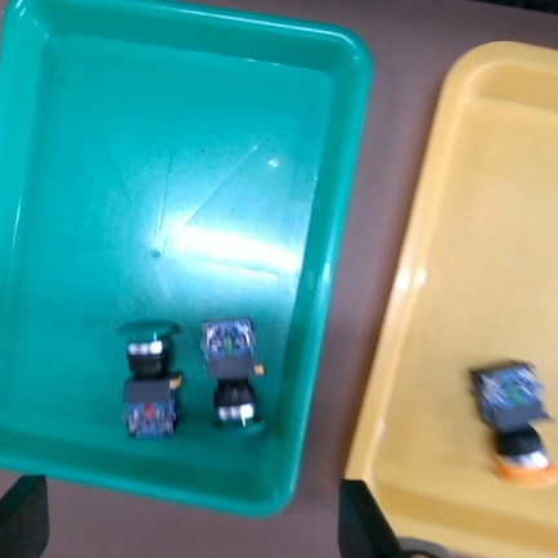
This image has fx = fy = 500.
how far from the yellow tray @ <511, 232> are the gripper tips right now
[centimeters] Format: JSON
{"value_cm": 29.8}

